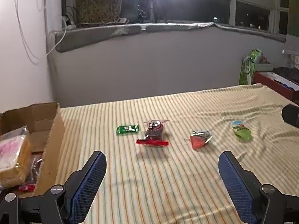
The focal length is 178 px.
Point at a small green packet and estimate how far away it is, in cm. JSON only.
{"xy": [127, 129], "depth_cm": 34.9}
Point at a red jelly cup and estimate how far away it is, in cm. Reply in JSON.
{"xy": [200, 139], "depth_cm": 31.0}
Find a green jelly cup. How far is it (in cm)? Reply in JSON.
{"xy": [241, 130], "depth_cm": 32.4}
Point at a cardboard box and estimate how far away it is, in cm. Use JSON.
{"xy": [50, 145], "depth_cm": 22.4}
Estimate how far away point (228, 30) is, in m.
0.911
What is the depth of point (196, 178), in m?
0.243
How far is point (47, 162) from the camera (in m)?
0.198
